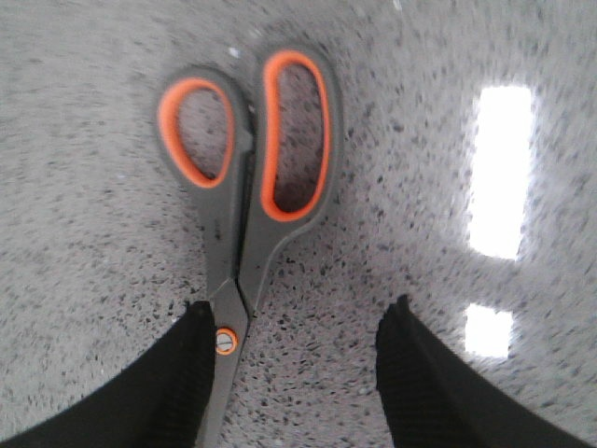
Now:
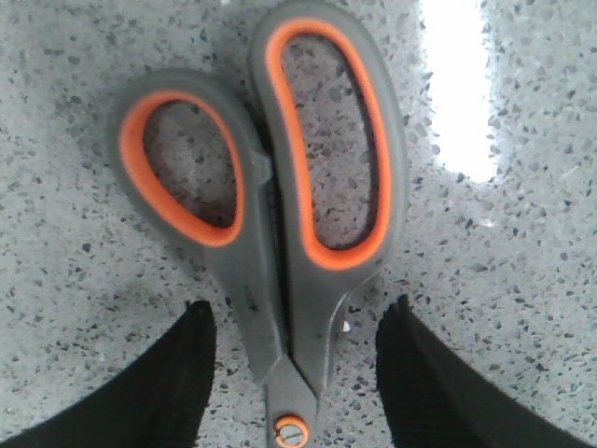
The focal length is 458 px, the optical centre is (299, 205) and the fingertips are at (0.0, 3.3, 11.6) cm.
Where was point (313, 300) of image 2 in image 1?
[258, 240]
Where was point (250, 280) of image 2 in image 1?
[220, 216]
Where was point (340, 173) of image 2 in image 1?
[300, 159]
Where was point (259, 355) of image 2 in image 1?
[214, 274]
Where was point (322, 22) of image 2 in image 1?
[306, 57]
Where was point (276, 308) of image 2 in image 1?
[234, 242]
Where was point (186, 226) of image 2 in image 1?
[187, 172]
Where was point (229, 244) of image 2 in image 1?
[212, 187]
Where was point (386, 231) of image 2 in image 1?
[317, 200]
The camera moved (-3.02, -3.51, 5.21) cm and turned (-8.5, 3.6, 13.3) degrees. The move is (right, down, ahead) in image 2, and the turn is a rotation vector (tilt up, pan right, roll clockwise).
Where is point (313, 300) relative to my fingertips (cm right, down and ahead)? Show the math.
Match in image 1: (258, 240)
Lens distortion: small
Corrected for the turn = (258, 240) rotated by (8.5, -3.6, -13.3) degrees = (230, 184)
Shift in y = 184 - 300 = -116 px
Pixels from centre = 184 - 205 = -21 px
Depth = (focal length * move down - pixels from centre * move ahead) / shift = (458 * (-3.51) - (-21) * 5.21) / (-116) = (-1607.58 - (-109.41)) / (-116) = -1498.17 / (-116) = 12.9 cm
Right of the camera = (x - centre x) * depth / focal length = (313 - 299) * 12.9 / 458 = 0.4 cm
Down from the camera = (y - centre y) * depth / focal length = (300 - 205) * 12.9 / 458 = 2.7 cm
Offset = (right, down, depth) - fingertips = (0.4, 2.7, 12.9) - (0.0, 3.3, 11.6) = (0.4, -0.6, 1.3) cm
Between the fingers? maybe
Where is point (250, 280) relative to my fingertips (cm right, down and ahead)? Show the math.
Match in image 1: (220, 216)
Lens distortion: small
Corrected for the turn = (220, 216) rotated by (8.5, -3.6, -13.3) degrees = (187, 170)
Shift in y = 170 - 280 = -110 px
Pixels from centre = 170 - 205 = -35 px
Depth = (focal length * move down - pixels from centre * move ahead) / shift = (458 * (-3.51) - (-35) * 5.21) / (-110) = (-1607.58 - (-182.35)) / (-110) = -1425.23 / (-110) = 13.0 cm
Right of the camera = (x - centre x) * depth / focal length = (250 - 299) * 13.0 / 458 = -1.4 cm
Down from the camera = (y - centre y) * depth / focal length = (280 - 205) * 13.0 / 458 = 2.1 cm
Offset = (right, down, depth) - fingertips = (-1.4, 2.1, 13.0) - (0.0, 3.3, 11.6) = (-1.4, -1.2, 1.4) cm
Between the fingers? no
